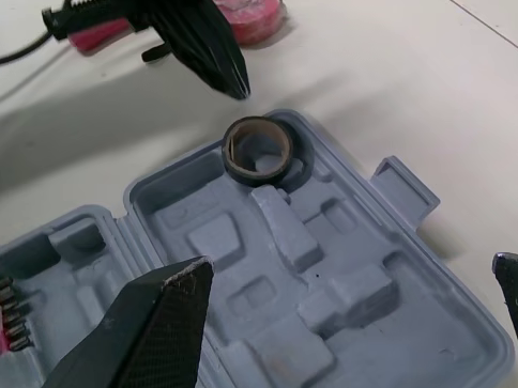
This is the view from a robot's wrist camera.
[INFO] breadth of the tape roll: 42 mm
